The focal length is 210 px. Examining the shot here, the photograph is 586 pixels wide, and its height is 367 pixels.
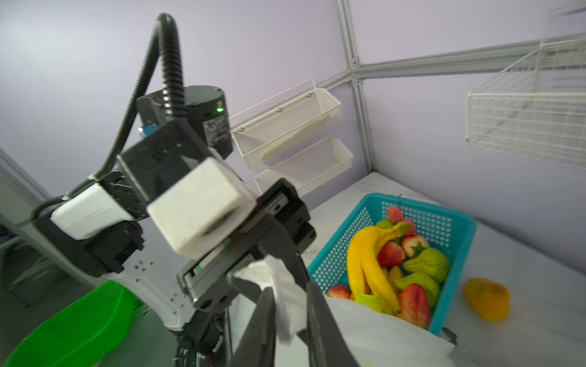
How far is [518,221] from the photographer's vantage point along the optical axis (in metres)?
0.477

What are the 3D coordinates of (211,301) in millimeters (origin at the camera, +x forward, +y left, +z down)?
(136, 51, 77)

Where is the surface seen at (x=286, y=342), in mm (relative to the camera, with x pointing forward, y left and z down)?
(74, 1, 56)

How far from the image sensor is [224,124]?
0.173m

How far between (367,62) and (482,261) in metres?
0.600

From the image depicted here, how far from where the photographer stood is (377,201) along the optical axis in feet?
1.998

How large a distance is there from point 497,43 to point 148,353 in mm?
1086

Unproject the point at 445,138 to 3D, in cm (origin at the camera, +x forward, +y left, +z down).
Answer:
(55.2, -42.1, -9.8)

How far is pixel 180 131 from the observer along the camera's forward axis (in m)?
0.078

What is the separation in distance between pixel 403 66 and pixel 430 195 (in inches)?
15.83

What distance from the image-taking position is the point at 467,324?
0.394 m

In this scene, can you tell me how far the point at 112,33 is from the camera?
51.4 cm

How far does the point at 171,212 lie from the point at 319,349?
0.061 meters

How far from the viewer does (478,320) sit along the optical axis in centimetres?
39.4

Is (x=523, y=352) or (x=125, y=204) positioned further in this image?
(x=523, y=352)

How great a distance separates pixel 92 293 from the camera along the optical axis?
78.0 centimetres

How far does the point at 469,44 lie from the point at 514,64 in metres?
0.098

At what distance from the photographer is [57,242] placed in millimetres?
282

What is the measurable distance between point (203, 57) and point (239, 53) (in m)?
0.104

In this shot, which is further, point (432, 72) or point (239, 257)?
point (432, 72)

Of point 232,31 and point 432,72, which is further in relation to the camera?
point 232,31

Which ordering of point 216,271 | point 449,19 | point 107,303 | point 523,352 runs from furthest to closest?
point 107,303 > point 449,19 > point 523,352 > point 216,271

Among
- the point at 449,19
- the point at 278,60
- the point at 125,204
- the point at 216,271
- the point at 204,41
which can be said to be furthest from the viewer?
the point at 278,60
